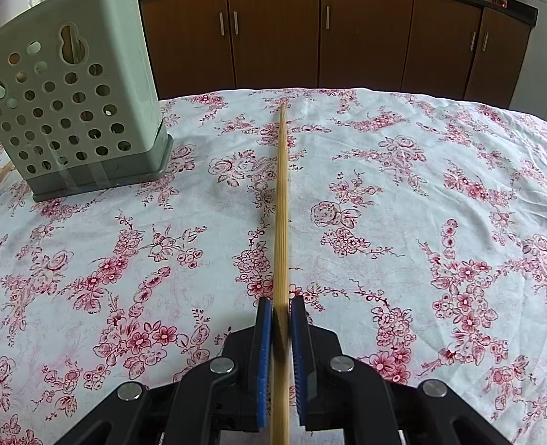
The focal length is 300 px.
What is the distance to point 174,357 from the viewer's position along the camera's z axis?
11.3 centimetres

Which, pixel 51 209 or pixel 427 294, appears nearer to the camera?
pixel 427 294

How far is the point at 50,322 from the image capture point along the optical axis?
121mm

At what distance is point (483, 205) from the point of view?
16.9 centimetres

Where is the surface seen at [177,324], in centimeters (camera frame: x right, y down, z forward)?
(-4.3, 4.5, 12.4)

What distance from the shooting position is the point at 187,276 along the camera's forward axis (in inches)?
5.55

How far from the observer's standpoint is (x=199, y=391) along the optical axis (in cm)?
6.2

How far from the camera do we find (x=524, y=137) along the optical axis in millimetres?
241

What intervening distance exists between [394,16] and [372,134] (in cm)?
117.4

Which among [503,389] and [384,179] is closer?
[503,389]

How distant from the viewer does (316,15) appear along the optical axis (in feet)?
3.268

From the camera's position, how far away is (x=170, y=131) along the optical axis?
0.775ft

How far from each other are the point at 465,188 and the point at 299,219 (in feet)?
0.408

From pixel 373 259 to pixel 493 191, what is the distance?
0.126 meters

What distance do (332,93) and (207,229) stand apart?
0.193 metres

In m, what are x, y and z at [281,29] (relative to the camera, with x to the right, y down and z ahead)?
(0.028, -0.787, 1.045)

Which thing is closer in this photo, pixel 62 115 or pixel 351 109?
pixel 62 115

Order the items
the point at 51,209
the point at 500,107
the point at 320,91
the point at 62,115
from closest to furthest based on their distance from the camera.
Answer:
the point at 62,115 → the point at 51,209 → the point at 320,91 → the point at 500,107

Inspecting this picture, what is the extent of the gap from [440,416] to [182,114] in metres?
0.277

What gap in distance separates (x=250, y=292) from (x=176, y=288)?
37mm

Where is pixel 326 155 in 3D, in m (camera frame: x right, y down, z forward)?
(0.037, -0.047, 0.204)

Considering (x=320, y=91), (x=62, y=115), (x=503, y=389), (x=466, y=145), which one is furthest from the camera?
(x=320, y=91)

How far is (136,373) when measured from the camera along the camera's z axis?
0.352 ft
